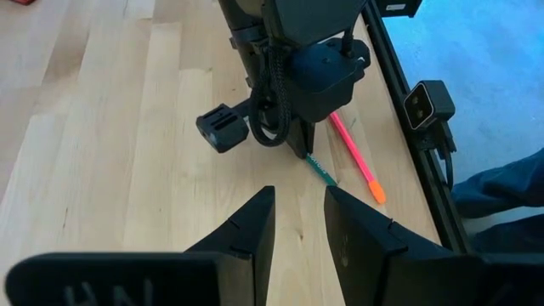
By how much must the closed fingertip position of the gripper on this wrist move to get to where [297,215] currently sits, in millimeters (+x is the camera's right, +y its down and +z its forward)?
(14, 46, 191)

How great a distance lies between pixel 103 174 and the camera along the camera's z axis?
322 mm

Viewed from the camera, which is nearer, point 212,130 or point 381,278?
point 381,278

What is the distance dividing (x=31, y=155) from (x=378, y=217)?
0.413m

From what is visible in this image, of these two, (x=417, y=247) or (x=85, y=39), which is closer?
(x=417, y=247)

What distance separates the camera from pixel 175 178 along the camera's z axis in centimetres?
32.0

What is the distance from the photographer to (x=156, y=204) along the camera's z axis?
1.005 ft

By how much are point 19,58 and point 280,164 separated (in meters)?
0.415

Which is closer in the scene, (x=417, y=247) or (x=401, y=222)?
(x=417, y=247)

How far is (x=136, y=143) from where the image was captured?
34.0 cm

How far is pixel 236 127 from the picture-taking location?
0.246 meters

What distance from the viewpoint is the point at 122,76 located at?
0.385 meters

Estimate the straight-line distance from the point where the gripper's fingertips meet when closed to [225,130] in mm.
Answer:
150

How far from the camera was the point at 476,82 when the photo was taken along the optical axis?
143.2cm

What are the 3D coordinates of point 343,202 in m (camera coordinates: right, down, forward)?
(0.022, 0.015, 0.089)

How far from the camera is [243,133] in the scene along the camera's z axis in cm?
24.9

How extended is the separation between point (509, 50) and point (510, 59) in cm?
6.5

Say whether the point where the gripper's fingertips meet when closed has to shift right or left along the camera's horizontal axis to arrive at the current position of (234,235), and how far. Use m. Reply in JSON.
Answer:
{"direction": "left", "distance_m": 0.020}

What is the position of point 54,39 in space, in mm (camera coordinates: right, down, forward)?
(-336, -178, 417)

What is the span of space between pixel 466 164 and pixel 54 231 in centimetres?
143.7

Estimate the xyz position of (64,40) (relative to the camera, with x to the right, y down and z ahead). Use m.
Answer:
(-0.322, -0.177, 0.416)

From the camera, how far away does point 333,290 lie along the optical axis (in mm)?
269

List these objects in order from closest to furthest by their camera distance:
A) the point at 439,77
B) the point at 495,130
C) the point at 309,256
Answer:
the point at 309,256 → the point at 495,130 → the point at 439,77

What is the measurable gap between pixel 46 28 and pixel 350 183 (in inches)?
20.23

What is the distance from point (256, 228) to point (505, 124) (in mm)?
1684

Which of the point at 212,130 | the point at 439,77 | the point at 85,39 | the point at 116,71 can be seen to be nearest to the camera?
the point at 212,130

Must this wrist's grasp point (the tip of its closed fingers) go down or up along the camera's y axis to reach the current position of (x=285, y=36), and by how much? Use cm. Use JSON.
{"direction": "up", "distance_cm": 8.8}
